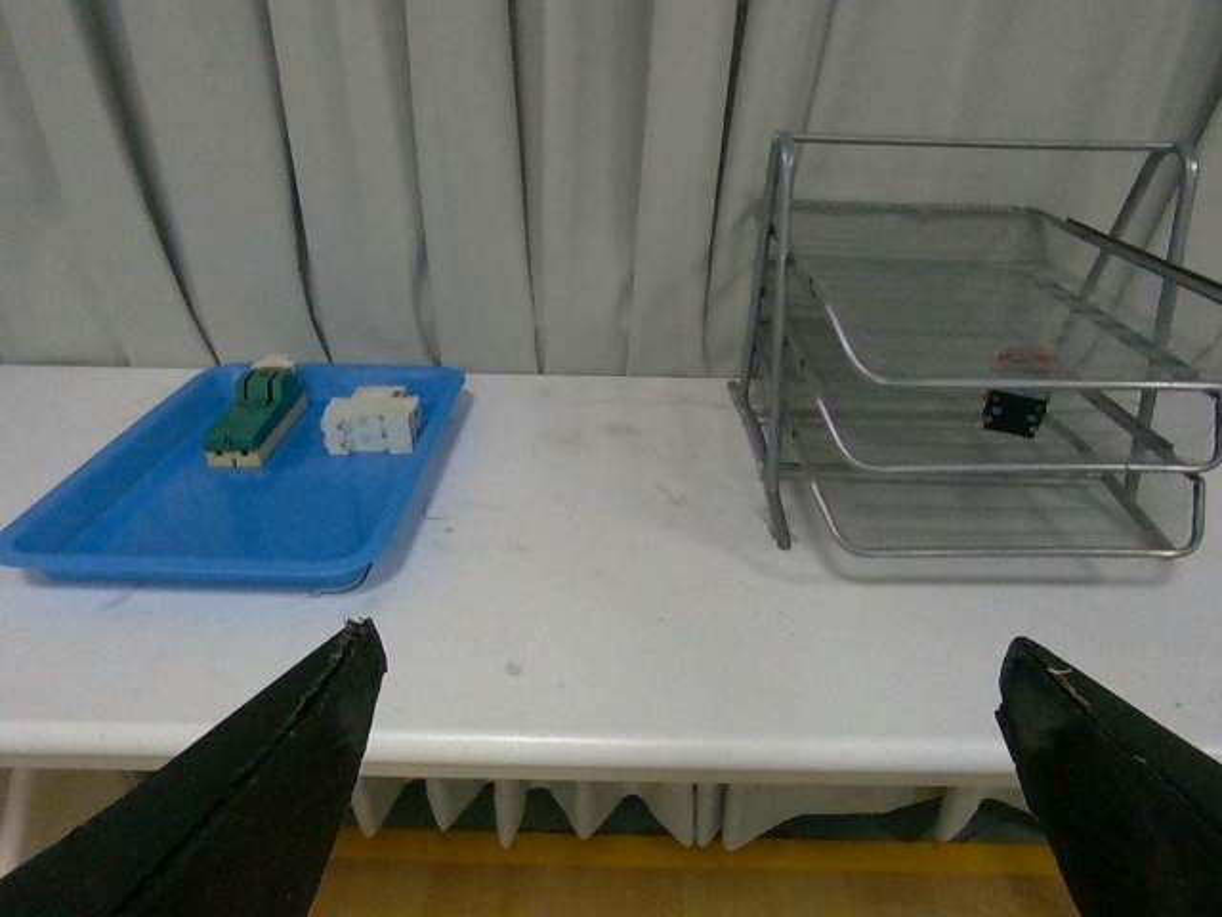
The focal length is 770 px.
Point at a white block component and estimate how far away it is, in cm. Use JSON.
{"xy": [379, 419], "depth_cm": 64.9}
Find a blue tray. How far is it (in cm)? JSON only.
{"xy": [146, 514], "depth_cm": 57.3}
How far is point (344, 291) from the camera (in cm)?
71.1
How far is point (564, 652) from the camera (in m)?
0.454
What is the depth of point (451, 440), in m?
0.677
